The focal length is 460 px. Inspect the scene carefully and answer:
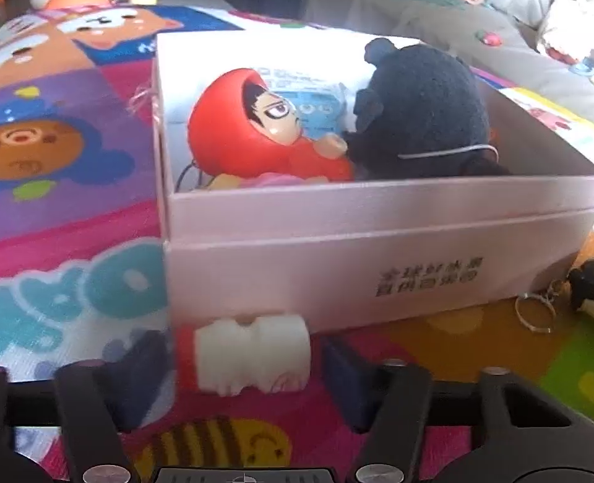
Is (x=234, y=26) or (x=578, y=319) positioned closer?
(x=578, y=319)

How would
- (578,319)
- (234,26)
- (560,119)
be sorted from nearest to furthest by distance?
(578,319) < (560,119) < (234,26)

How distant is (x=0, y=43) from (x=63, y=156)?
1.147ft

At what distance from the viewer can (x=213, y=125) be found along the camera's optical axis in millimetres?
183

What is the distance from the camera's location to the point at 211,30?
46.9cm

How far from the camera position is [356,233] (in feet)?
0.495

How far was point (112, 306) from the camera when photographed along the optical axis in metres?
0.177

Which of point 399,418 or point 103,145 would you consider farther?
point 103,145

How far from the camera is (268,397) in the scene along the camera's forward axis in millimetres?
155

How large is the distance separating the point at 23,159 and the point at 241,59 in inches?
5.88

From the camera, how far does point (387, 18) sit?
51.99 inches

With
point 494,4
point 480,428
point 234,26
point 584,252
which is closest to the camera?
point 480,428

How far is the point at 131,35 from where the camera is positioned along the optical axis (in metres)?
0.426

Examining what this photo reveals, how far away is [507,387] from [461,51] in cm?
113.1

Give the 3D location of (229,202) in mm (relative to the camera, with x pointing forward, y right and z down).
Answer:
(131, -19, -11)

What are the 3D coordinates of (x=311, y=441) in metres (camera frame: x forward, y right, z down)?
(0.144, 0.006, 0.066)

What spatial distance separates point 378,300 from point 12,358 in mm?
140

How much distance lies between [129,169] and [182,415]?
6.47 inches

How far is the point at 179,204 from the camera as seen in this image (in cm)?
12.7

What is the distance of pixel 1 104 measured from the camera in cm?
28.7

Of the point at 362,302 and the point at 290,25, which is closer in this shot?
the point at 362,302

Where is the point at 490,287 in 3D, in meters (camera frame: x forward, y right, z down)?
(0.195, 0.087, 0.021)

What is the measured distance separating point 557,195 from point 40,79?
376mm
